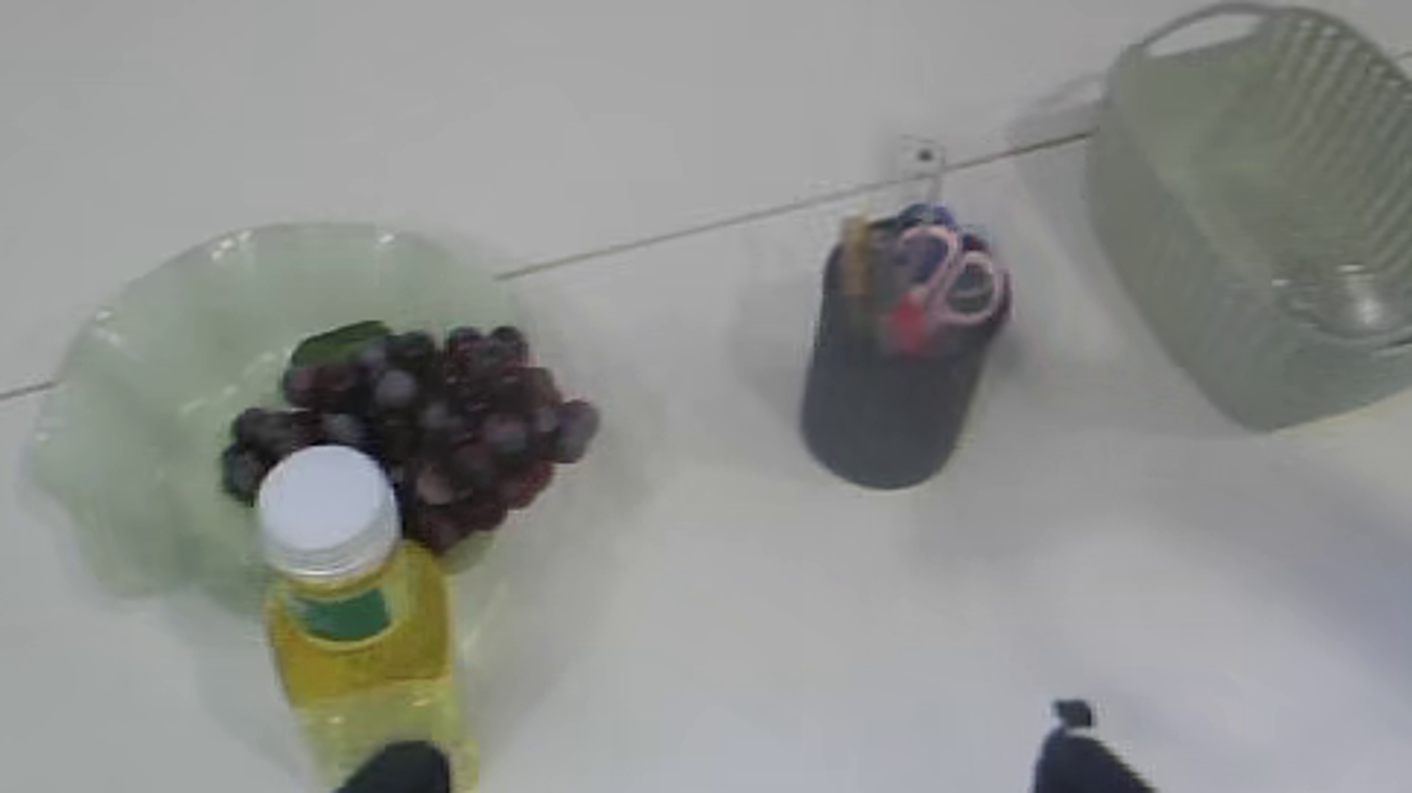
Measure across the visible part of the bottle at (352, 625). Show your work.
True span ≈ 5.8 cm
Edge pixels: (271, 638), (446, 610)
Span in pixels = √((446 − 271)² + (638 − 610)²) = 177 px
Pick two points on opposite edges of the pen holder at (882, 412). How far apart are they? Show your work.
True span ≈ 7.4 cm
Edge pixels: (813, 355), (969, 404)
Span in pixels = √((969 − 813)² + (404 − 355)²) = 164 px
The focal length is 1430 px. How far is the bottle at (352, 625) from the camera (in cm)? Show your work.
Depth = focal length × true span / span in pixels = 1430 × 5.8 / 177 = 46.9 cm
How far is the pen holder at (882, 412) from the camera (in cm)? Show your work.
Depth = focal length × true span / span in pixels = 1430 × 7.4 / 164 = 64.5 cm
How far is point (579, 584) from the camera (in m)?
0.655
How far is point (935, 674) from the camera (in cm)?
63.6
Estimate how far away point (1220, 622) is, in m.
0.658
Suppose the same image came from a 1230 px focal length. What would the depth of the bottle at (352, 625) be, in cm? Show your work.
Depth = focal length × true span / span in pixels = 1230 × 5.8 / 177 = 40.3 cm
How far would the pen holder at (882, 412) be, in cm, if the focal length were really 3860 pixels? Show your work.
Depth = focal length × true span / span in pixels = 3860 × 7.4 / 164 = 174.2 cm
